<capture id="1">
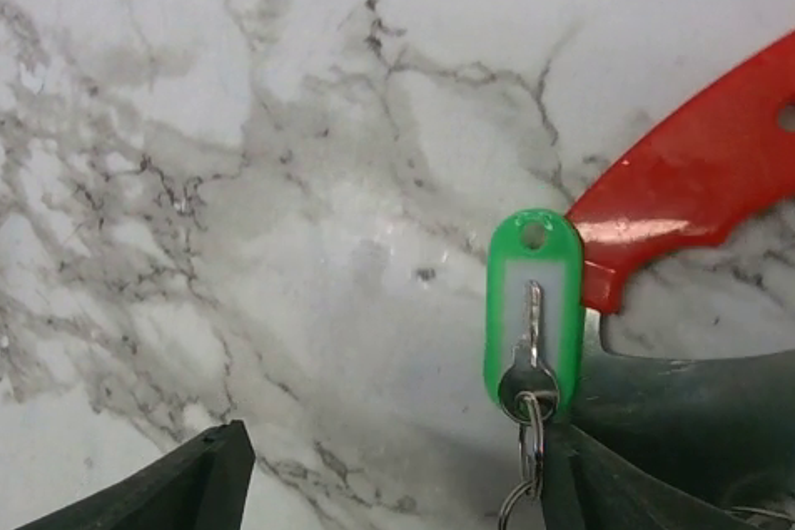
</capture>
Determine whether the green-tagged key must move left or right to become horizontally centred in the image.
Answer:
left
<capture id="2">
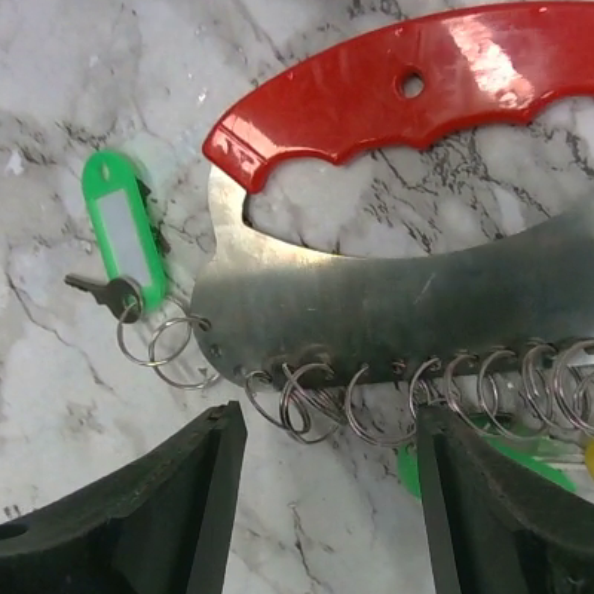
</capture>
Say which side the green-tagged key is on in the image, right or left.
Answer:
left
